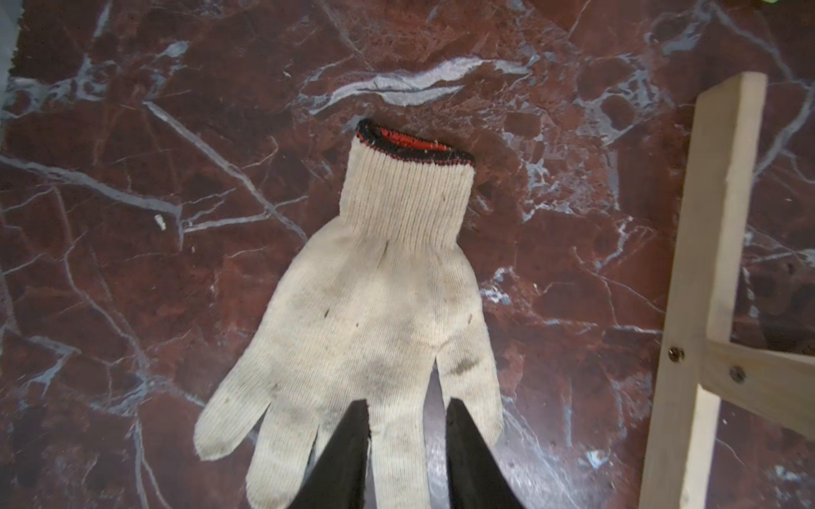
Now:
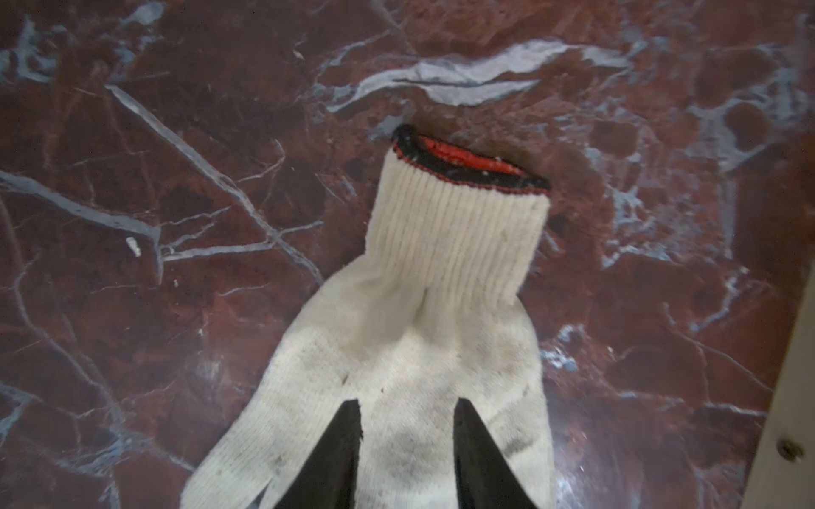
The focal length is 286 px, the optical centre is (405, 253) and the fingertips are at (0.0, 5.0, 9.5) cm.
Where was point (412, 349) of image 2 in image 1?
[379, 291]
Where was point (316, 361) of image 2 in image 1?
[303, 302]
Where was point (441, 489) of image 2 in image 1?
[406, 400]
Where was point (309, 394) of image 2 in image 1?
[299, 329]
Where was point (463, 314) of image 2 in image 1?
[416, 258]
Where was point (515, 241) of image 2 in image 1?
[451, 200]
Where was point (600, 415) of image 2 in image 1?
[532, 340]
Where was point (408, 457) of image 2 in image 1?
[379, 378]
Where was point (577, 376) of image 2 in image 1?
[511, 309]
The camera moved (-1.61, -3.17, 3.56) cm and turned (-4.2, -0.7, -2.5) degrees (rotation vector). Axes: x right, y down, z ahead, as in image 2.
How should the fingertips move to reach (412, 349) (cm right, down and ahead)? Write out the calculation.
In image 1: (379, 291)
Lens distortion: small
Corrected for the turn = (379, 291) rotated by (4.2, 0.7, 2.5) degrees = (382, 269)
Parallax in y = 269 - 349 = -80 px
Pixels from centre = 269 - 253 = 16 px
Depth = (focal length · move down - pixels from centre · move ahead) / parallax = (286 · (-3.17) - 16 · 3.56) / (-80) = (-906.62 - 56.96) / (-80) = -963.58 / (-80) = 12.0 cm
Right of the camera ≈ 0.3 cm
Down from the camera ≈ 3.8 cm
From the fingertips = (right, down, depth) - fingertips = (0.3, 3.8, 12.0) - (0.0, 5.0, 9.5) = (0.3, -1.2, 2.5) cm
Between the fingers? no
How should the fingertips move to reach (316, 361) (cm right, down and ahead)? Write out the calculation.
In image 1: (303, 302)
Lens distortion: small
Corrected for the turn = (303, 302) rotated by (4.2, 0.7, 2.5) degrees = (306, 276)
Parallax in y = 276 - 361 = -85 px
Pixels from centre = 276 - 253 = 23 px
Depth = (focal length · move down - pixels from centre · move ahead) / parallax = (286 · (-3.17) - 23 · 3.56) / (-85) = (-906.62 - 81.88) / (-85) = -988.5 / (-85) = 11.6 cm
Right of the camera ≈ -3.6 cm
Down from the camera ≈ 4.1 cm
From the fingertips = (right, down, depth) - fingertips = (-3.6, 4.1, 11.6) - (0.0, 5.0, 9.5) = (-3.6, -0.9, 2.1) cm
Between the fingers? no
